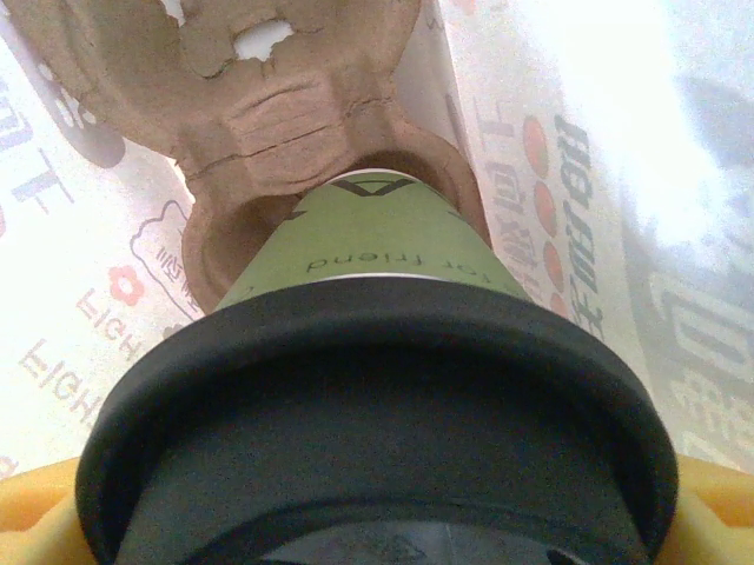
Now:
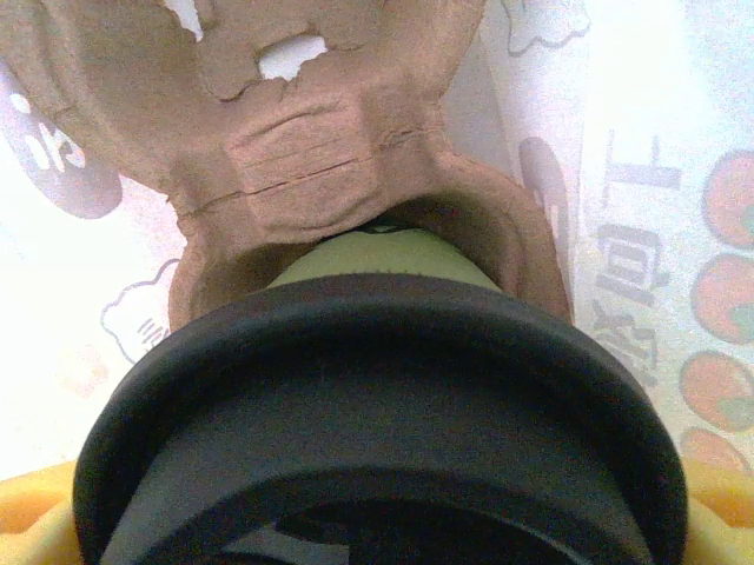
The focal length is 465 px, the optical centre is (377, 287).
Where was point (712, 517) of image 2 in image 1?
on the gripper
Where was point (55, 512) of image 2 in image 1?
on the gripper
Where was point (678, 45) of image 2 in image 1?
out of view
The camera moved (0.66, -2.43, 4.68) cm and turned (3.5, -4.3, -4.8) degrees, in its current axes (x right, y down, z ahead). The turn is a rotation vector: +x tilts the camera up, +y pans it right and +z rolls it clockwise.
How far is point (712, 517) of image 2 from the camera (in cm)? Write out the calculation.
Match in image 1: it moves with the camera, so can't triangulate
Depth: about 6.2 cm
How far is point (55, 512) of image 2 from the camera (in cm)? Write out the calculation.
Match in image 1: it moves with the camera, so can't triangulate
Depth: about 6.4 cm
